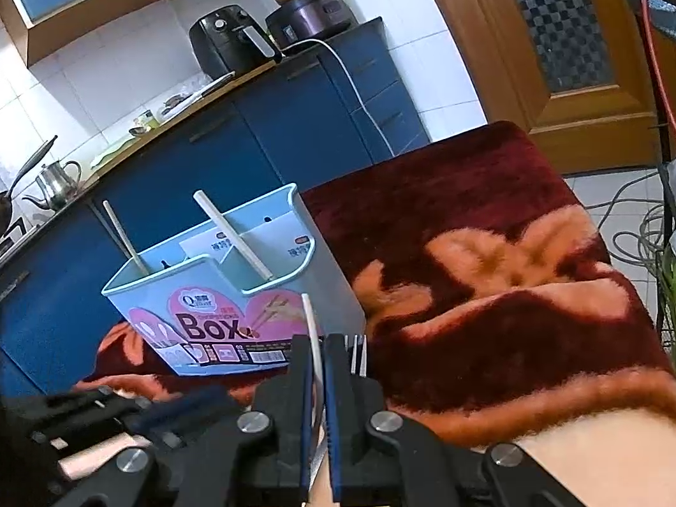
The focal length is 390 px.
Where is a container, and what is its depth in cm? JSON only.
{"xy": [203, 308], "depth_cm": 26.7}
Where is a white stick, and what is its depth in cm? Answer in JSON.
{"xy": [200, 196], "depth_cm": 29.2}
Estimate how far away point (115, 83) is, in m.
1.218
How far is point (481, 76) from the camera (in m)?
1.181
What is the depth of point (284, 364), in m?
0.285
